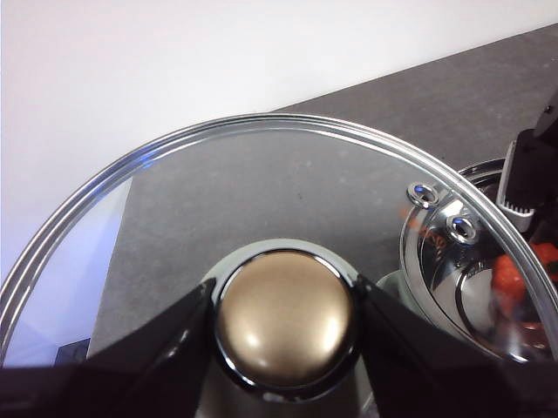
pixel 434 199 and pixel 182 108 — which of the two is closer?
pixel 434 199

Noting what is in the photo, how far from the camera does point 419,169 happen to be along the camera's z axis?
196 mm

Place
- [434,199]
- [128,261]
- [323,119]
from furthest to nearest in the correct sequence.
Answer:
[128,261] → [434,199] → [323,119]

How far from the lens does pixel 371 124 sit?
2.427 ft

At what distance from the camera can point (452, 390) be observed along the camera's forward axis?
0.222ft

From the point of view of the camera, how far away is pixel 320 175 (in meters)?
0.684

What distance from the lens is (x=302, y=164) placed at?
719 millimetres

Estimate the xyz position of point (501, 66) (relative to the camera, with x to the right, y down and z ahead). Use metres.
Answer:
(0.407, -0.270, 0.749)

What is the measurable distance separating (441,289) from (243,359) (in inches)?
12.38

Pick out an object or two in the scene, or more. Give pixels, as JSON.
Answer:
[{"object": "glass lid", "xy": [261, 182]}]

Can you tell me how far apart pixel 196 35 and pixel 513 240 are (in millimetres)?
680

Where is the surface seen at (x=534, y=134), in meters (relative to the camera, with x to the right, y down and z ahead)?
(0.194, -0.059, 0.311)

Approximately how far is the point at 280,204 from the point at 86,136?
0.451 meters

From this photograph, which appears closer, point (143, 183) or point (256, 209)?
point (256, 209)

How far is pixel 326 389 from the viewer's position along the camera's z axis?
0.320 feet

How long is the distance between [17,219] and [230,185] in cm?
55.8

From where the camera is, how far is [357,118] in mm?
765

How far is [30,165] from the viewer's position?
84.3 cm
